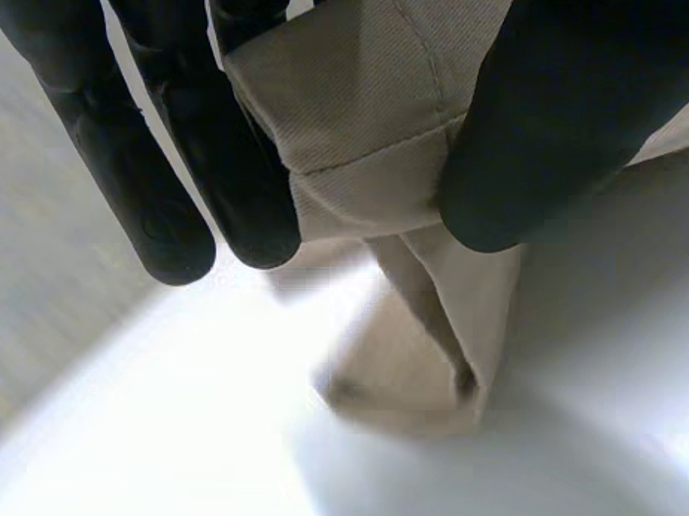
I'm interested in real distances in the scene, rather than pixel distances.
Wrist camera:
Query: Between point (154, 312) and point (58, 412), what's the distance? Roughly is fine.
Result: 5 in
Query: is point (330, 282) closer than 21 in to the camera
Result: Yep
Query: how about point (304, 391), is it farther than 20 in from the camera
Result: Nope
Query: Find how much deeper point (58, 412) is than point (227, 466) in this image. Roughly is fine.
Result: 9 in
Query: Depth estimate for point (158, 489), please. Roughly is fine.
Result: 13 in
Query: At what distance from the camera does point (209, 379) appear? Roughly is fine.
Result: 15 in
